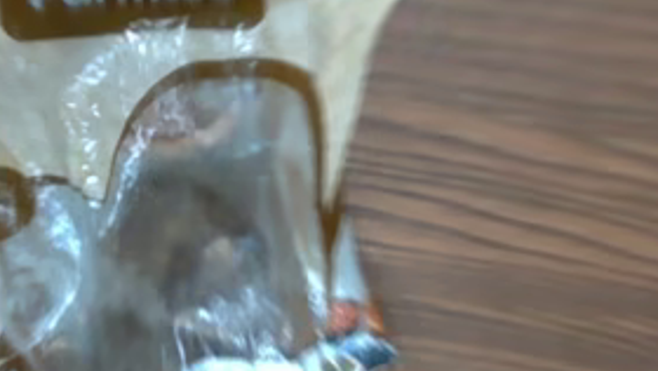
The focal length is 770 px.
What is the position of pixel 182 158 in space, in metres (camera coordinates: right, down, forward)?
(-0.043, -0.008, 0.225)

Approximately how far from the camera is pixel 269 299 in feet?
0.779

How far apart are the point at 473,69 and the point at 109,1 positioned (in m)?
0.116

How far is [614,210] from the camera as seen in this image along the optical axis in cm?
27.6

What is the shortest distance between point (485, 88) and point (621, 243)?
0.269ft

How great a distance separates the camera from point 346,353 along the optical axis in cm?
24.6

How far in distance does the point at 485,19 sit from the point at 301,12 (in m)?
0.063

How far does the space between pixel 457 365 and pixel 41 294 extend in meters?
0.151

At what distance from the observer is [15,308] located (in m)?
0.242

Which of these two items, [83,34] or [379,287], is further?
[379,287]

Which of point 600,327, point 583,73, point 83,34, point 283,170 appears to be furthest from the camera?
point 600,327

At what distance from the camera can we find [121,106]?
0.714 feet

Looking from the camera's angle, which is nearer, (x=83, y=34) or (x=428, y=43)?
(x=83, y=34)

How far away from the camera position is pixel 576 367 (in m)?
0.297

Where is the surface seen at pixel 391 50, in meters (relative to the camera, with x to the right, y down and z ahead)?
(0.020, -0.043, 0.244)

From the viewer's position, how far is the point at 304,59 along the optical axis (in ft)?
0.734

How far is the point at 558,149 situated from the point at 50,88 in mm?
166

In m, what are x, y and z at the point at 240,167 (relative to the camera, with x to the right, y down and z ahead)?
(-0.026, -0.005, 0.229)

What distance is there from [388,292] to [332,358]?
0.039 metres

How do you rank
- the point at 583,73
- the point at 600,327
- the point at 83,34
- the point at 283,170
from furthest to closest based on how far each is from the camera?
1. the point at 600,327
2. the point at 583,73
3. the point at 283,170
4. the point at 83,34

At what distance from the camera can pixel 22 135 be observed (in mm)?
221

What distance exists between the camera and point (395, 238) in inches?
10.47

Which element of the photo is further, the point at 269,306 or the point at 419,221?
the point at 419,221
